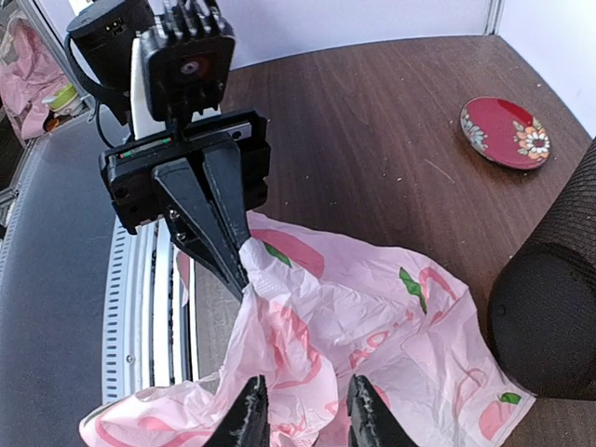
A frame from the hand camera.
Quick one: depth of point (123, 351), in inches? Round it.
Maybe 13 inches.

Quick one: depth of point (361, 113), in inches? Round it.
Maybe 19 inches.

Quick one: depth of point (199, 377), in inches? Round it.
Maybe 13 inches.

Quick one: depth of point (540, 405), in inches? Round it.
Maybe 9 inches.

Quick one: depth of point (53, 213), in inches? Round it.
Maybe 19 inches.

